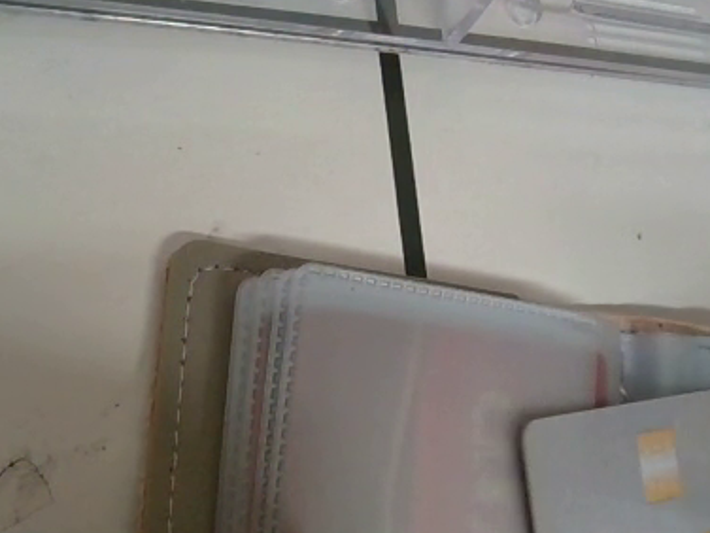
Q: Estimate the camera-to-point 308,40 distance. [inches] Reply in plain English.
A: It's about 4.9 inches away.
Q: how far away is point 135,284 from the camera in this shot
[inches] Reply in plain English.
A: Point 135,284 sits about 4.0 inches away.
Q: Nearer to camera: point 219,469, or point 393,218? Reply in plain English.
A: I'd say point 219,469.
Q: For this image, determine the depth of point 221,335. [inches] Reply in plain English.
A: Somewhere near 4.0 inches.
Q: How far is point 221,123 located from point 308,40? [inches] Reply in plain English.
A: About 0.9 inches.
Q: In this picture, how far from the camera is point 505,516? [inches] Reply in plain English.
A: It's roughly 4.2 inches from the lens.
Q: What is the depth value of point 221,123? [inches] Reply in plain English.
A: Approximately 4.5 inches.
